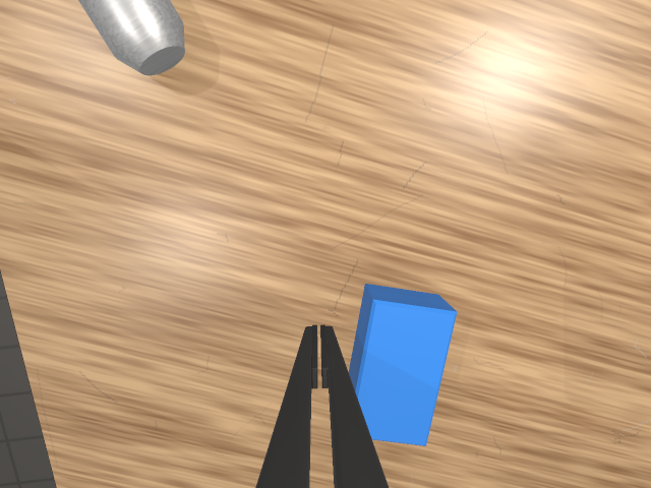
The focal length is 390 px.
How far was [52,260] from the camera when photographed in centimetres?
13.7

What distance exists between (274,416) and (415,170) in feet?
0.354

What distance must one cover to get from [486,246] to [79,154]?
0.482 feet

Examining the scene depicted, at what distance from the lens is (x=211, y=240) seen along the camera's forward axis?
138 millimetres

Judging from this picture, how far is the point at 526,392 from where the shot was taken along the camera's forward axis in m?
0.153

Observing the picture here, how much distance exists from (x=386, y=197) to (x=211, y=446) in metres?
0.118

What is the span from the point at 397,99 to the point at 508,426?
135mm

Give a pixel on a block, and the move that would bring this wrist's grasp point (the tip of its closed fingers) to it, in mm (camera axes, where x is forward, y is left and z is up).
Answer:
(400, 361), offset (-7, -27, -8)

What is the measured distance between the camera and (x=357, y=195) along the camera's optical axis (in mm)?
137

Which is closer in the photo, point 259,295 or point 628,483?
point 259,295

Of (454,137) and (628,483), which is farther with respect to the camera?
(628,483)

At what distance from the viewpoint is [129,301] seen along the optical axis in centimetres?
14.1

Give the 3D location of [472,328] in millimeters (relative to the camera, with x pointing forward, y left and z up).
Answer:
(147, -56, -33)

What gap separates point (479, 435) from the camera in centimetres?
15.6

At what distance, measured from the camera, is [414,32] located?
12.8cm

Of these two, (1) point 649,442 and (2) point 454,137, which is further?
(1) point 649,442

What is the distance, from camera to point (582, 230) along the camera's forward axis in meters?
0.142

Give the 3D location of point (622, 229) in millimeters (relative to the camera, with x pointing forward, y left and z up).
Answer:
(143, -110, 5)
